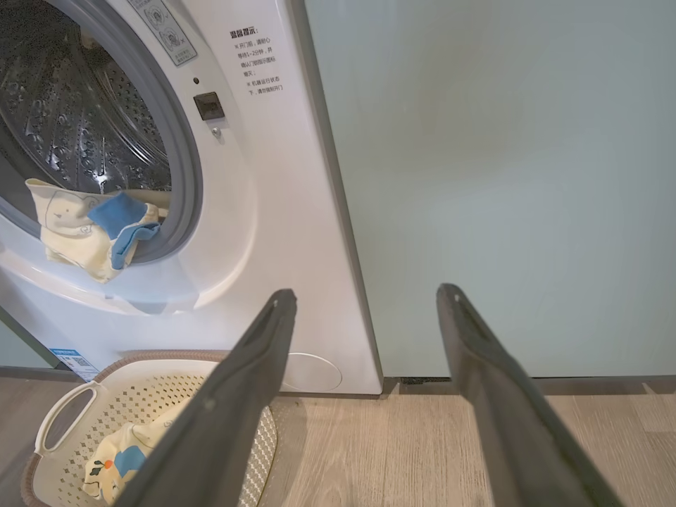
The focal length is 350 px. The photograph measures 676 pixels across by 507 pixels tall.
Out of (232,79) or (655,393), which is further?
(655,393)

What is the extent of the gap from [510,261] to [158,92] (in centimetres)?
38.2

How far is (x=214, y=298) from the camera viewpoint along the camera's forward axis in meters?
0.471

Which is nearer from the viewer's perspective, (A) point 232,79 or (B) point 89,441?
(A) point 232,79

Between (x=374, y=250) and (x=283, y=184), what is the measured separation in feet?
0.384

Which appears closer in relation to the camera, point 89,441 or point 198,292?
point 198,292

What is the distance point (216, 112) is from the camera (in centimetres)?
32.7

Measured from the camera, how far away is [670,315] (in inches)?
14.03

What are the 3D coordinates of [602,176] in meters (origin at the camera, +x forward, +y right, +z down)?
(0.277, 0.232, -0.068)

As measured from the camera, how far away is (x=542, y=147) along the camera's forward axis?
0.894 feet

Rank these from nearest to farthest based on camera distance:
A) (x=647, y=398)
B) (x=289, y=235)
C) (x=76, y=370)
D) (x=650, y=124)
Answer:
(x=650, y=124)
(x=289, y=235)
(x=647, y=398)
(x=76, y=370)

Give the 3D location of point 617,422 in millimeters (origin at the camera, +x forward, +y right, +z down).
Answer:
(469, 421, 257)

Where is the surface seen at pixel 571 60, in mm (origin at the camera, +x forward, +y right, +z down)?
(231, 170, -141)

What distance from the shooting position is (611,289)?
348mm

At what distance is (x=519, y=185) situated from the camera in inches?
11.68

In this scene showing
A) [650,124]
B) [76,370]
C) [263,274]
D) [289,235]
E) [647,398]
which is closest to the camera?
[650,124]

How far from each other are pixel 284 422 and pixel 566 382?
453mm

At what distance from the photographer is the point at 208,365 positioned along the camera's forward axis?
0.554 m

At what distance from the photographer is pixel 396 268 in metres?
0.382

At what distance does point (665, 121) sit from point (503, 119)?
0.128 m

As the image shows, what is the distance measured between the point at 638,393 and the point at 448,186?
0.506 m

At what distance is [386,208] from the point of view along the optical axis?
33.6 centimetres

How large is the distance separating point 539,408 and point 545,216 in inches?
11.90
